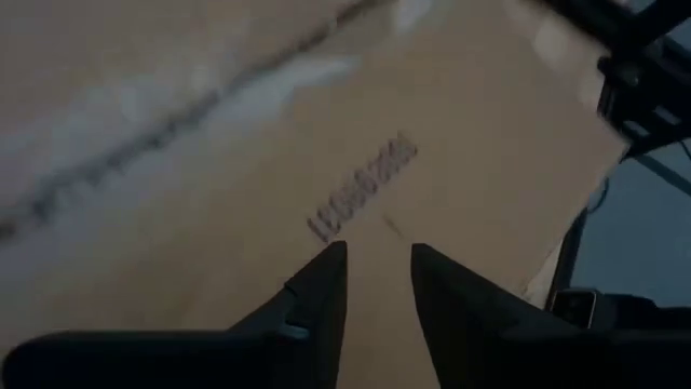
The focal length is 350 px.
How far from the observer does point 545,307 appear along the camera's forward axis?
13.71 inches

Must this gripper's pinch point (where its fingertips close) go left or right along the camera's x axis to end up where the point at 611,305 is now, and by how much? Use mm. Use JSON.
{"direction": "right", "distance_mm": 231}

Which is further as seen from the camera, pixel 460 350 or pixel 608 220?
pixel 608 220

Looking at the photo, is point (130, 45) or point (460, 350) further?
point (130, 45)

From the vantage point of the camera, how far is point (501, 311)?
6.4cm

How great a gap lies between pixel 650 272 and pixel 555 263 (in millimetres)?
1459

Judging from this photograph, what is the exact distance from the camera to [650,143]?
603mm

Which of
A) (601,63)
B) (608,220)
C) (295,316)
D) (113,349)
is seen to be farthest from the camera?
(608,220)

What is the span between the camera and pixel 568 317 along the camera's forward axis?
0.320m

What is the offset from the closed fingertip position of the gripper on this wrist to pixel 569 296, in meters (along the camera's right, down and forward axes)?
(0.202, 0.076, 0.222)

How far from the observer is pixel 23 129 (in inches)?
10.55

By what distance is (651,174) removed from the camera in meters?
1.580

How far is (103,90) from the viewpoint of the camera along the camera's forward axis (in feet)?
0.971

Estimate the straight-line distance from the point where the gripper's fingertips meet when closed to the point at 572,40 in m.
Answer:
0.575

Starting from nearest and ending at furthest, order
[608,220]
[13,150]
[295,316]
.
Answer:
[295,316], [13,150], [608,220]

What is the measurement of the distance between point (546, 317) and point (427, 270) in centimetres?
3.1

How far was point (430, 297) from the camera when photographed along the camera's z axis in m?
0.088

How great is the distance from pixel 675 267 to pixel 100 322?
1.964 m

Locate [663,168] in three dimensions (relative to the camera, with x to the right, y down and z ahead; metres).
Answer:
(1.475, -0.138, 1.615)

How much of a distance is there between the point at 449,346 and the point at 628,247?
68.75 inches

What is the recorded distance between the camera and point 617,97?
0.555 m

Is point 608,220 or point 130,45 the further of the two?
point 608,220

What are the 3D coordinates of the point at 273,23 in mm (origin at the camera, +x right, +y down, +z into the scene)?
(-78, -183, 365)

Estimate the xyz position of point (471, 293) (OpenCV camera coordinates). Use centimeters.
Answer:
(2.6, 2.0, 7.2)

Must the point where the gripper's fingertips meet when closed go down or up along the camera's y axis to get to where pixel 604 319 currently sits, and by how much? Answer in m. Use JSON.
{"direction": "down", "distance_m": 0.090}

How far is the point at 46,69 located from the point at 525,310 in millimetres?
381
